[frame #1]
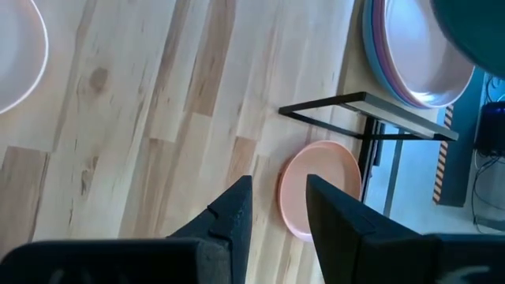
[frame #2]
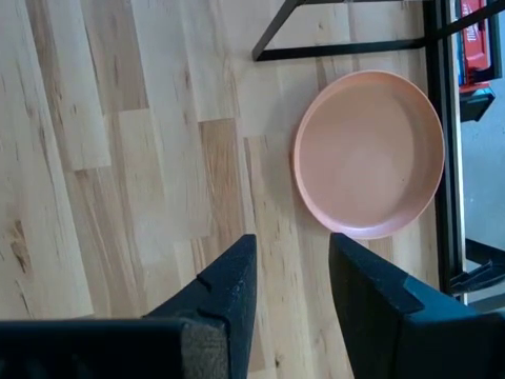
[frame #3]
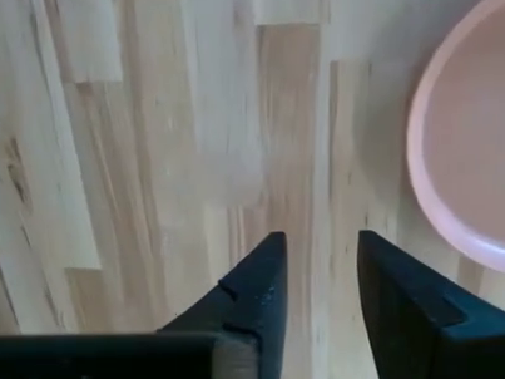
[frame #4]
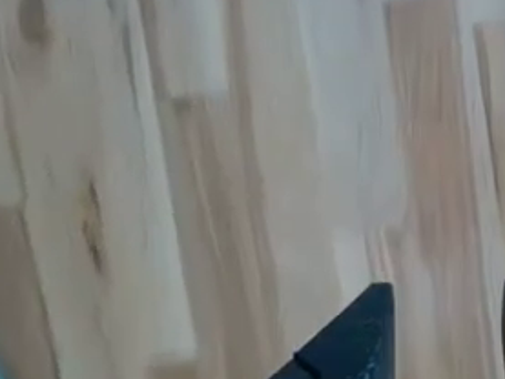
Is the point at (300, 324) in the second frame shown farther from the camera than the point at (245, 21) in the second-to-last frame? Yes
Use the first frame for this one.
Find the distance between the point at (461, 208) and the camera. 92.0 inches
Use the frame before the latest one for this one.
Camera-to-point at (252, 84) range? 10.0 inches
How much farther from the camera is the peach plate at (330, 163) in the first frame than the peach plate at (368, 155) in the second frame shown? 3.9 inches
